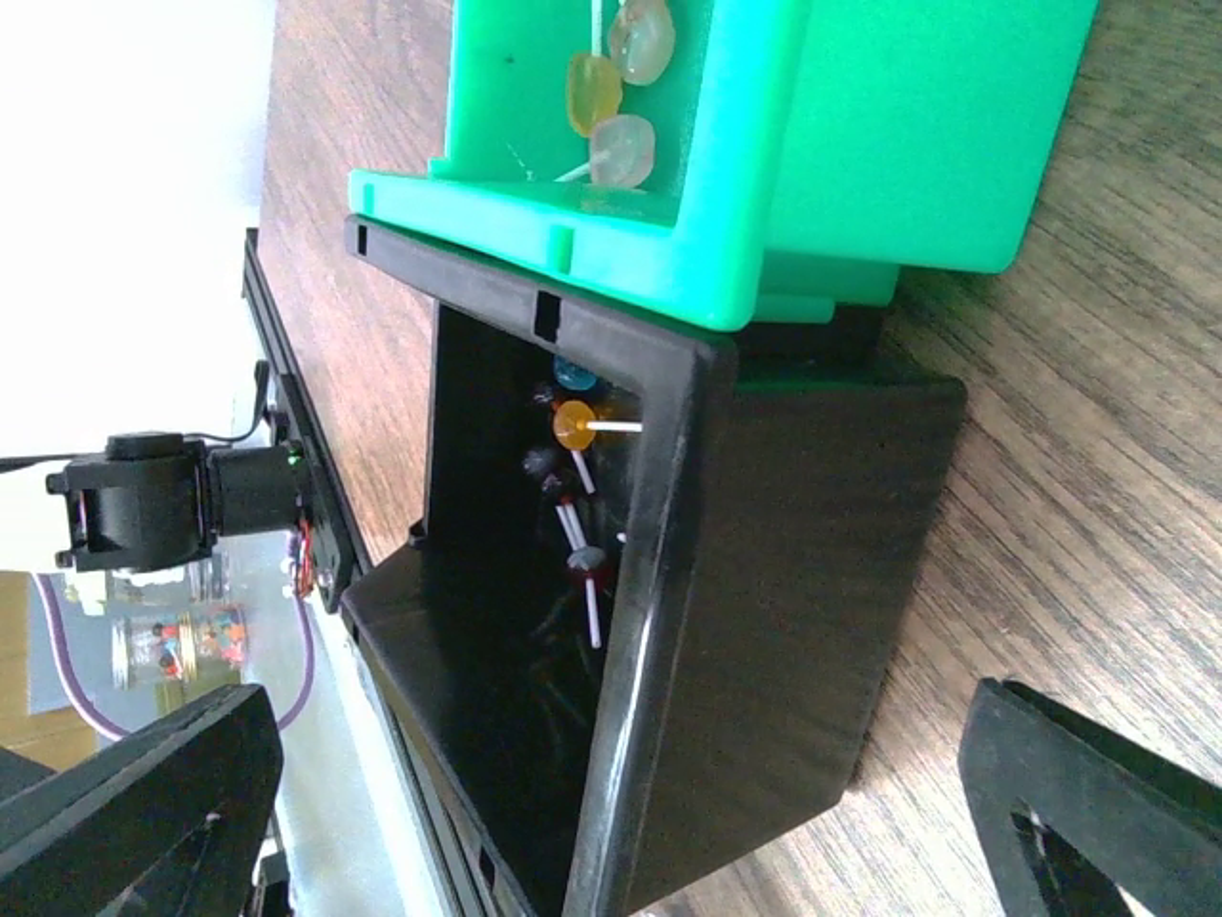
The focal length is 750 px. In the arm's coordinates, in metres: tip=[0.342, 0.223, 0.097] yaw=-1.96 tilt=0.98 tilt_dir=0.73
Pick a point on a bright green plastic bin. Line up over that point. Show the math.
Bright green plastic bin: at (846, 142)
Where the gripper would land: (667, 712)
Offset right in the image: about 0.011 m
Offset up in the image: about 0.076 m
Image right, in the arm's axes = (cos(yaw), sin(yaw)) = (cos(-1.96), sin(-1.96)) = (-0.379, -0.925)
Image up, in the arm's axes = (-sin(yaw), cos(yaw)) = (0.925, -0.379)
Move = offset right * image right + offset up * image up = 0.011 * (-0.379, -0.925) + 0.076 * (0.925, -0.379) = (0.066, -0.039) m
New position = tip + move = (0.342, 0.223) + (0.066, -0.039) = (0.408, 0.184) m
Distance to move = sqrt(0.066^2 + (-0.039)^2) = 0.077 m
Already lined up (within 0.02 m)? 0.077 >= 0.02, so no
